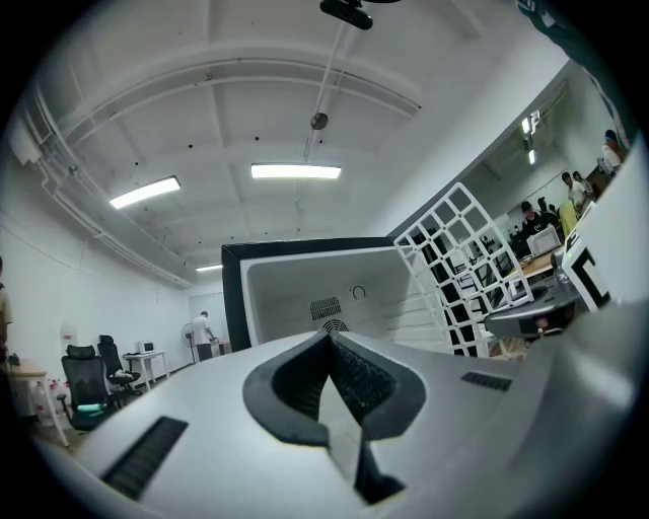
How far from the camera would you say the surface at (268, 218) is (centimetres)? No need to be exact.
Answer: It's 373 centimetres away.
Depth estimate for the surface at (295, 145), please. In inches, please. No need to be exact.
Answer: Maybe 84 inches.
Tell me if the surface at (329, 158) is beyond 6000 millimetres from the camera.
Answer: no
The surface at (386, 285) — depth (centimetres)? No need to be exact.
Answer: Depth: 42 centimetres.
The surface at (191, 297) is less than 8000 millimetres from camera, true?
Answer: yes
